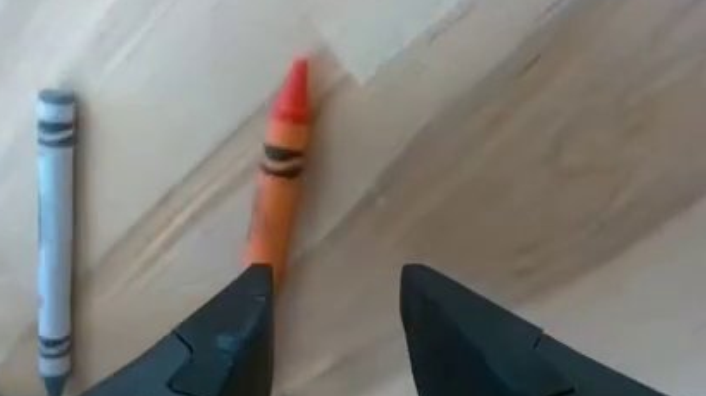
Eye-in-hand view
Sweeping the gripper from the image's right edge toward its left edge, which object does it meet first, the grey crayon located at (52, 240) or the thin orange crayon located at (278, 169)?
The thin orange crayon.
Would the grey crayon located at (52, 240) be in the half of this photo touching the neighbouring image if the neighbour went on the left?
Yes.
